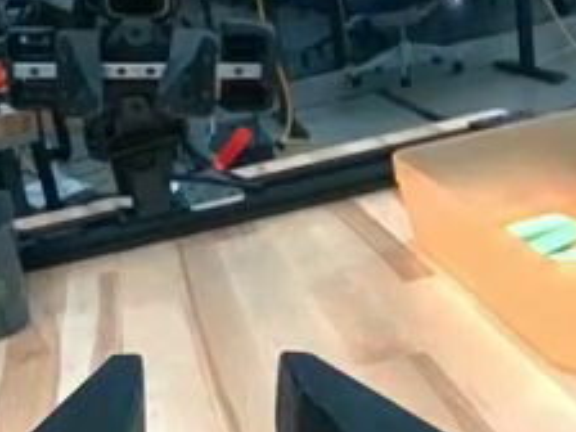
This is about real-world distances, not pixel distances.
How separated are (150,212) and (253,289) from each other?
0.179m

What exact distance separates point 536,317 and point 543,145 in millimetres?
241

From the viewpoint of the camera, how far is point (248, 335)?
555 mm

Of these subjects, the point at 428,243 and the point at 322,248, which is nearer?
the point at 428,243

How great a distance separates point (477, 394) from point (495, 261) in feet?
0.295

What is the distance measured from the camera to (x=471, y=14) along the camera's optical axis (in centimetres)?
490.3

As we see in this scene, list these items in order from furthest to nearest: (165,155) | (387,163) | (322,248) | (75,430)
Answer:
(387,163) > (165,155) > (322,248) > (75,430)

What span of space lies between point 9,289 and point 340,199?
1.057 ft

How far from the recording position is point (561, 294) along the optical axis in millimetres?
439

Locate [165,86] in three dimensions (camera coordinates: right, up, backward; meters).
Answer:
(-0.085, 0.088, -0.575)

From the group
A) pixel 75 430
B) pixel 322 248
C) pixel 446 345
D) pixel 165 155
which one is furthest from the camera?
pixel 165 155

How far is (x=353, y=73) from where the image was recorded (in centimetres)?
479.4

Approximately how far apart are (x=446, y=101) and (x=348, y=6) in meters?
0.758

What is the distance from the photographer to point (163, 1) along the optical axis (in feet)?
1.889

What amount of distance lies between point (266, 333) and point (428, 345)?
0.346 feet

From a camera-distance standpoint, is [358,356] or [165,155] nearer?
[358,356]

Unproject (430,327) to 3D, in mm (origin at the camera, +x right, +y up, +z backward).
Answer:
(84, -68, -526)

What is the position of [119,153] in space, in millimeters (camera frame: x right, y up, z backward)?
(-150, 56, -737)

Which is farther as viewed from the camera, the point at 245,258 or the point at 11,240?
the point at 245,258

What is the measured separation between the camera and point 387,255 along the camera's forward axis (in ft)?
2.117

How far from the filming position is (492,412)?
0.432 metres

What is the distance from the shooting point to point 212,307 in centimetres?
60.6

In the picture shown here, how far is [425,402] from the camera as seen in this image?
44.8cm
